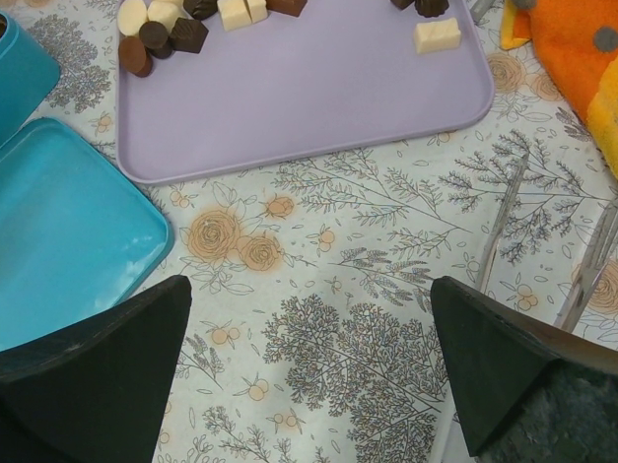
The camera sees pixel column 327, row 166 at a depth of 13 inches.
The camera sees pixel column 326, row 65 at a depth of 14 inches.
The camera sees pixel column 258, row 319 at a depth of 12 inches.
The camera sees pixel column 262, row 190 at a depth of 13 inches.
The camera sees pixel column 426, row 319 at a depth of 11 inches.
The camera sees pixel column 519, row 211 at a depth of 12 inches.
